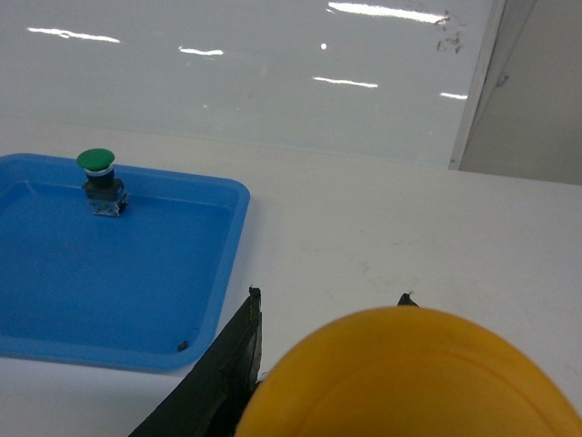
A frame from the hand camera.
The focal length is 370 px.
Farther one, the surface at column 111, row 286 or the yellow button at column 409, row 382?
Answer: The surface at column 111, row 286 is further.
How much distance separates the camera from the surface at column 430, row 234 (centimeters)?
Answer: Its depth is about 49.8 centimeters.
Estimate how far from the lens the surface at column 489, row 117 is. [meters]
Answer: Approximately 0.631 meters.
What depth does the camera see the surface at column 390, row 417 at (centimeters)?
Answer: It's about 5.7 centimeters away.
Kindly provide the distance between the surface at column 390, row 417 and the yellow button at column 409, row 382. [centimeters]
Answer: About 0.7 centimeters.
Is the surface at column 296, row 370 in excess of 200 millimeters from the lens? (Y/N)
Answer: N
